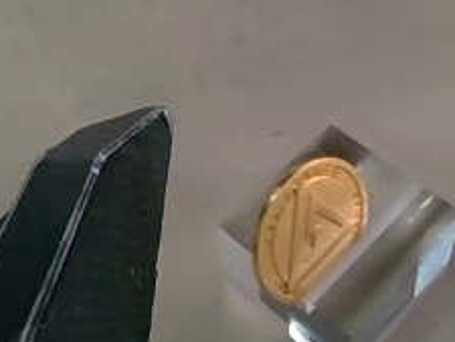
Input: Please tell me how long the gold coin @ (316, 213) is. (in cm)
Output: Maybe 2.1cm.
Input: Find the true width of the gold coin @ (316, 213). (in cm)
Output: I'd put it at 1.3cm.
Input: the depth at the gold coin @ (316, 213)? (in cm)
Output: Maybe 11.7cm.
